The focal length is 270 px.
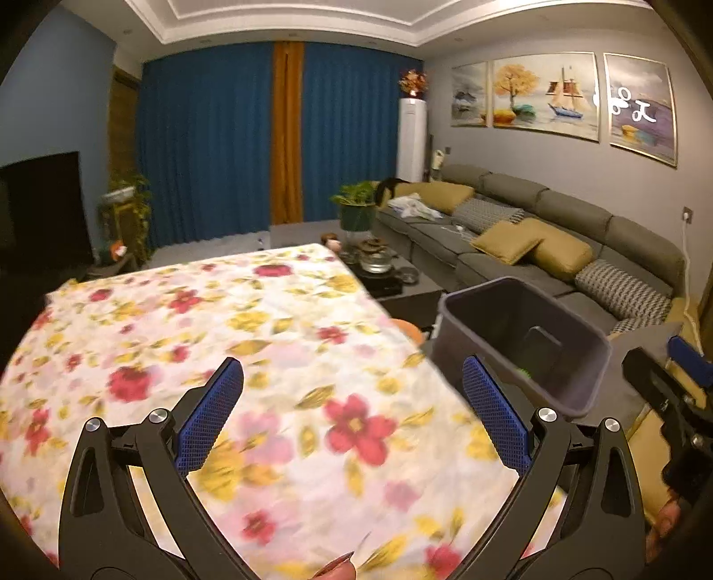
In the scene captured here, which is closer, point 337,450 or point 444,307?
point 337,450

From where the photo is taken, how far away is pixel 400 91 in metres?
2.859

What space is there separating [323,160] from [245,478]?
3.290 meters

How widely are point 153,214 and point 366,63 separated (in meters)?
3.194

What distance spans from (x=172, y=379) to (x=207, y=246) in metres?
2.897

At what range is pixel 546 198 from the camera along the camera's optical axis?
1.614 m

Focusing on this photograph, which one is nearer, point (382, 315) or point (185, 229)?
point (382, 315)

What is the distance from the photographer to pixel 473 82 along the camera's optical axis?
211.7 cm

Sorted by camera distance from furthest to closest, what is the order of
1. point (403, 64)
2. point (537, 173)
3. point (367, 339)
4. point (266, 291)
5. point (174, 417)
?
point (403, 64)
point (537, 173)
point (266, 291)
point (367, 339)
point (174, 417)

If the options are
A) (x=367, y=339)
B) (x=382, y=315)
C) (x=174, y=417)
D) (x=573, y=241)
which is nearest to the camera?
(x=174, y=417)

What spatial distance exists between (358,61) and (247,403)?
3687 mm

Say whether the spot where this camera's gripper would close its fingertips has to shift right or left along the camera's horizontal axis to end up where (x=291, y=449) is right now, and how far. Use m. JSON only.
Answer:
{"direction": "left", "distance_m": 0.054}

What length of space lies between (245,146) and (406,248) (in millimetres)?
2123

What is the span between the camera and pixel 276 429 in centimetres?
22.0

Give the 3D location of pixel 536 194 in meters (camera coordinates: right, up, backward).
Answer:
(1.440, 0.701, -1.693)

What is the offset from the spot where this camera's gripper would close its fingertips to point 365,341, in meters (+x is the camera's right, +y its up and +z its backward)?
(0.016, -0.039, -0.212)

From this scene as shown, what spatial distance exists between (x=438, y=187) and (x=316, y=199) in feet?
4.796

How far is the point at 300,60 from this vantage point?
234.1 centimetres

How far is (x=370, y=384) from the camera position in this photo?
279 millimetres

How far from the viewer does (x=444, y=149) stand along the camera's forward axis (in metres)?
2.909

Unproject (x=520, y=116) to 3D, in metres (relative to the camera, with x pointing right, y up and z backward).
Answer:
(1.511, 1.510, -1.754)

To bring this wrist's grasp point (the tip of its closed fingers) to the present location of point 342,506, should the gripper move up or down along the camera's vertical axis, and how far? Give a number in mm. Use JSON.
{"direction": "down", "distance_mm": 137}

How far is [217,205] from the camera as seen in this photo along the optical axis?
279.2 cm

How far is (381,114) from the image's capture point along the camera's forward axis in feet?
9.669

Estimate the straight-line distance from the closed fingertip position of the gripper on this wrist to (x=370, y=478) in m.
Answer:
0.136

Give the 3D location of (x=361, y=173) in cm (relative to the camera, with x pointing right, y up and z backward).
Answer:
(10.3, 138.4, -321.9)

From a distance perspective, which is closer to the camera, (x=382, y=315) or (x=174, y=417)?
(x=174, y=417)
